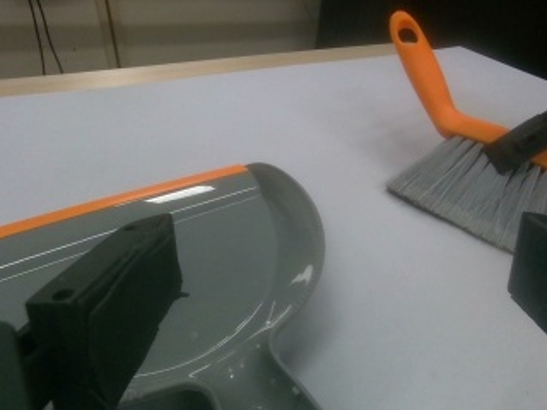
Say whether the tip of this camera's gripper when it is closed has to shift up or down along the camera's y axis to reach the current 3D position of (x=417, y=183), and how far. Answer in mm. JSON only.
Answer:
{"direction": "up", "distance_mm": 23}

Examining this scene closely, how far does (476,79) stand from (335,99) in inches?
9.83

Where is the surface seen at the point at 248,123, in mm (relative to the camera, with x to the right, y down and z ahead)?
(-21, -73, 338)

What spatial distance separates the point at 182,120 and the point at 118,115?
53mm

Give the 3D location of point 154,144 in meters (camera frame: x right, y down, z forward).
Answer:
(-0.092, -0.048, 0.300)

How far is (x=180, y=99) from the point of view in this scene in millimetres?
364

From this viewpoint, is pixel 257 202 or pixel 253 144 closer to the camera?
pixel 257 202

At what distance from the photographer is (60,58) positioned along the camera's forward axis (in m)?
1.27

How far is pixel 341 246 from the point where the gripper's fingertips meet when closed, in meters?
0.12

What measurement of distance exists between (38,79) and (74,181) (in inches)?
8.82

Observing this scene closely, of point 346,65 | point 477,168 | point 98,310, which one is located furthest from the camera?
point 346,65

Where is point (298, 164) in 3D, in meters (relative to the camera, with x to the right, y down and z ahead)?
(0.020, -0.032, 0.293)

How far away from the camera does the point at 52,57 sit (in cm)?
123.6

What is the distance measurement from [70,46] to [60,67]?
7.5 cm

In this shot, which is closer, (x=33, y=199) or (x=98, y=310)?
(x=98, y=310)

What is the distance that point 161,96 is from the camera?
36.7cm

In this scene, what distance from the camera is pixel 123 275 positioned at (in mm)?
72

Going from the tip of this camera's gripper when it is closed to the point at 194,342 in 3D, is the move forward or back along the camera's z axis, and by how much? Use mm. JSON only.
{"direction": "forward", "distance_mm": 57}

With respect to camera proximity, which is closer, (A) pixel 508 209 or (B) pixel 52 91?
(A) pixel 508 209

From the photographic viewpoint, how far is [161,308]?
0.09 metres

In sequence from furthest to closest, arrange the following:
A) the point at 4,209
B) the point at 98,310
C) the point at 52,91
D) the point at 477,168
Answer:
the point at 52,91
the point at 477,168
the point at 4,209
the point at 98,310

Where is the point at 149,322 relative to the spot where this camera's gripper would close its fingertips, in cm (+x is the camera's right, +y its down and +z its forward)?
(-4.6, 1.7, -3.1)

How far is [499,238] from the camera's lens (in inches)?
9.12

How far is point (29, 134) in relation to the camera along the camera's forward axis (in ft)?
0.98

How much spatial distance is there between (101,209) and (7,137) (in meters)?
0.12

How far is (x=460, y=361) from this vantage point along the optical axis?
0.17m

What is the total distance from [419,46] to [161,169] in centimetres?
20.6
